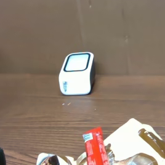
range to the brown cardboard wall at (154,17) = 531 millimeters.
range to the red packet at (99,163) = 244 millimeters.
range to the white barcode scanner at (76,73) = 551 millimeters.
